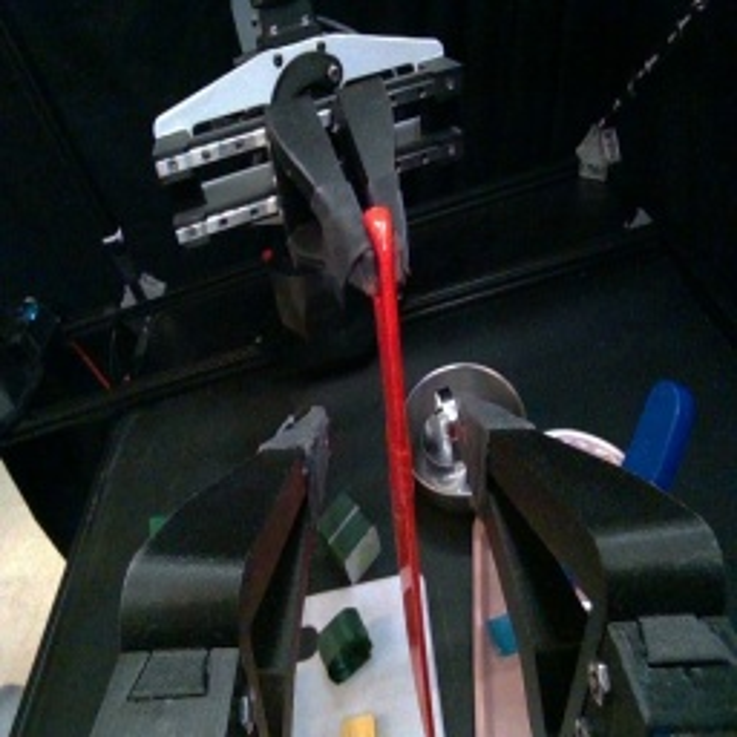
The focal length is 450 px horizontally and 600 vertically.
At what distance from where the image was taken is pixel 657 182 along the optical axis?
55.0cm

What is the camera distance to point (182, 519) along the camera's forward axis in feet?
0.276

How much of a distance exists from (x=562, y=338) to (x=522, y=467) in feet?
1.504

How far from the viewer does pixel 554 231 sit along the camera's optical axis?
2.018ft

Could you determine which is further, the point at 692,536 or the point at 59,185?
the point at 59,185

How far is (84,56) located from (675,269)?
0.753 m

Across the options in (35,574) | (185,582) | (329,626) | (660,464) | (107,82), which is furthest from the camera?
(35,574)

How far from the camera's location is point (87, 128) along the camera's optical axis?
2.002 ft

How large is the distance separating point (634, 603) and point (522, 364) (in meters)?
0.456

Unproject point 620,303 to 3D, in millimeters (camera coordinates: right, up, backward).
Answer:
(291, 55, -524)

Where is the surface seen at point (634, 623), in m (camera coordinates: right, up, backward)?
(0.042, -0.031, -0.071)

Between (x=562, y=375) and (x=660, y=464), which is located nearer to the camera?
(x=660, y=464)

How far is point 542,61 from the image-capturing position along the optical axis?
60.0 cm

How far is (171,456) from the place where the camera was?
56.6 centimetres

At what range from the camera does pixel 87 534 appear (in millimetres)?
524

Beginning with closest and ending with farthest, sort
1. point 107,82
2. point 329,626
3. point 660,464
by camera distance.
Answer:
point 660,464, point 329,626, point 107,82

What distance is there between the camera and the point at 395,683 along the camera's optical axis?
357 mm

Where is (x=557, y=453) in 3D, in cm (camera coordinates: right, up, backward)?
(4.0, -1.4, -9.8)

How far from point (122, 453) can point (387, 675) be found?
0.420 m

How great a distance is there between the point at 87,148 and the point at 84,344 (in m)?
0.265

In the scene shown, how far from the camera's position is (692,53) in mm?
456

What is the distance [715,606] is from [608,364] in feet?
1.497
